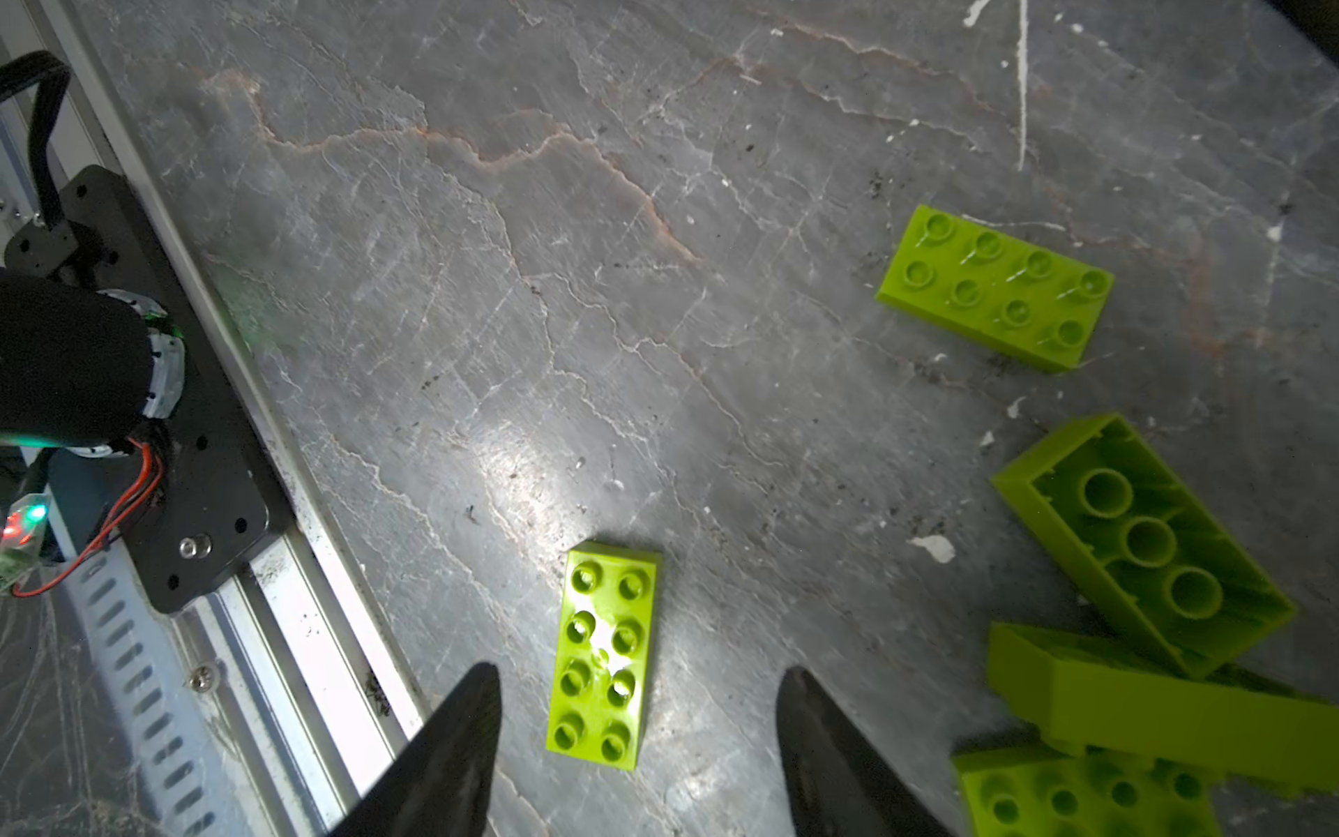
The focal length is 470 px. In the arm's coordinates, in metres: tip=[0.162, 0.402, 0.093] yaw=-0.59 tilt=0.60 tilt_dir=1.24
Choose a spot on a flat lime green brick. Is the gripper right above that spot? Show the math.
Flat lime green brick: at (602, 653)
Going straight down, the gripper lands at: (674, 589)
Error right in the picture ≈ -0.023 m
Error up in the picture ≈ -0.016 m
Picture right, in the arm's axes = (cos(yaw), sin(yaw)) = (cos(-0.59), sin(-0.59)) = (0.831, -0.556)
Picture up, in the arm's axes = (-sin(yaw), cos(yaw)) = (0.556, 0.831)
Move = error right × picture right + error up × picture up = -0.023 × (0.831, -0.556) + (-0.016) × (0.556, 0.831) = (-0.028, -0.001) m
Goal = tip + move = (0.162, 0.402) + (-0.028, -0.001) = (0.134, 0.401) m
Distance to move = √((-0.028)² + (-0.001)²) = 0.028 m
Lined up (within 0.02 m)? 0.028 ≥ 0.02, so no
